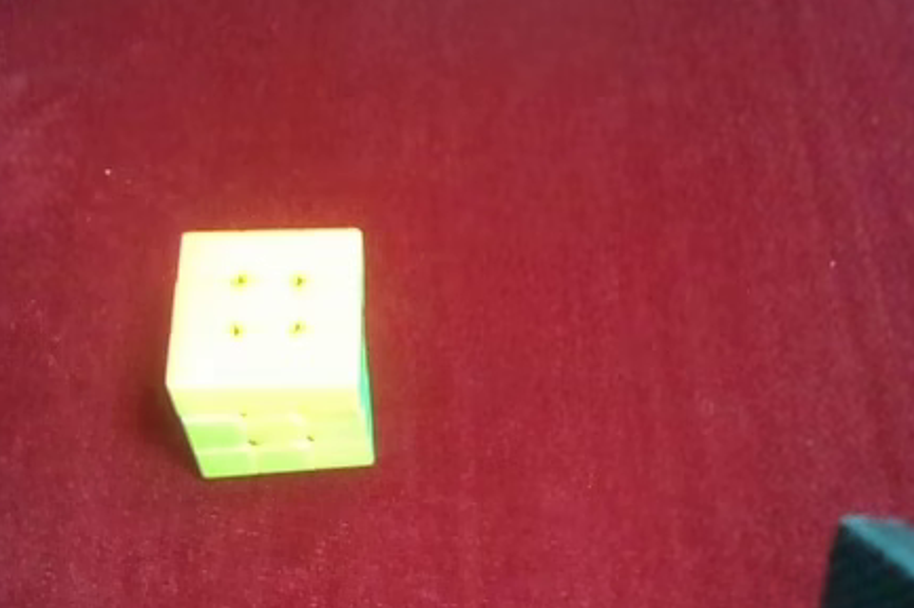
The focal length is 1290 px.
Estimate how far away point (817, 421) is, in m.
0.407
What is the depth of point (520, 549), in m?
0.388
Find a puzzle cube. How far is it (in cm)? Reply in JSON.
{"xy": [267, 366], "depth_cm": 36.0}
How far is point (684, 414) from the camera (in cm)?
41.1
